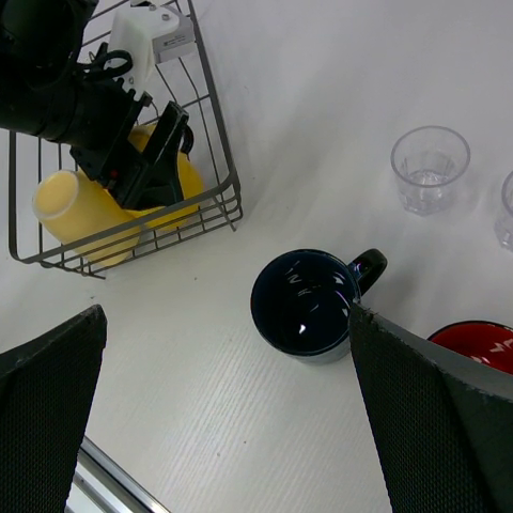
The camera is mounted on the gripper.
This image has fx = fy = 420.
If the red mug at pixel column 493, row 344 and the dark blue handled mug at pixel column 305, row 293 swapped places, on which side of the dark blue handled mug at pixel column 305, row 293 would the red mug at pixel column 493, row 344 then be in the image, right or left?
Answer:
left
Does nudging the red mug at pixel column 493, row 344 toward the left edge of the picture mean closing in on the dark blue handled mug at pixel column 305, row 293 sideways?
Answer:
yes
